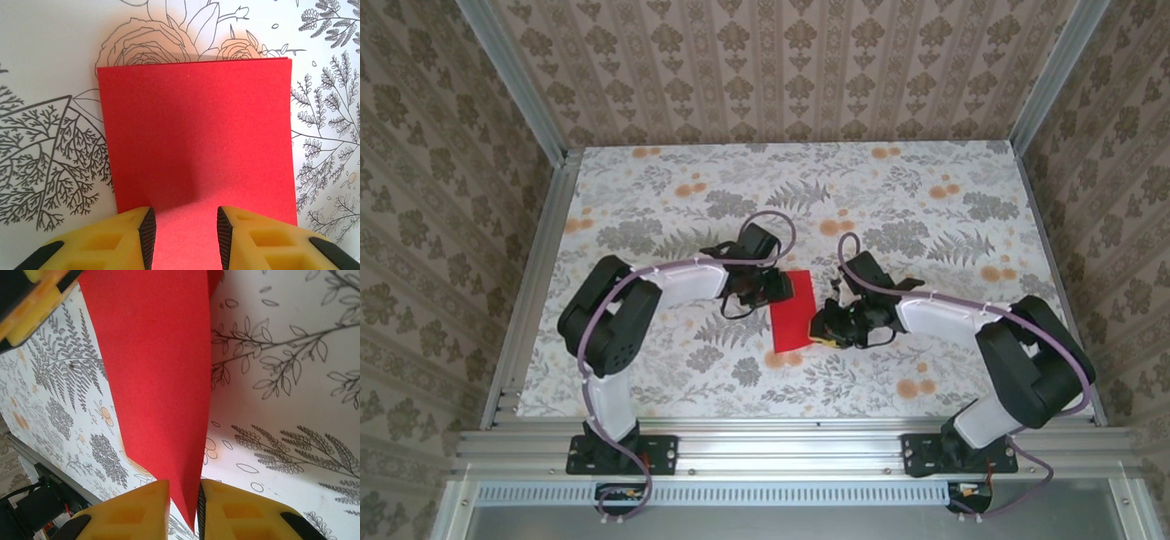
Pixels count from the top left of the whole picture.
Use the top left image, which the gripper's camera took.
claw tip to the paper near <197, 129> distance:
1.5 inches
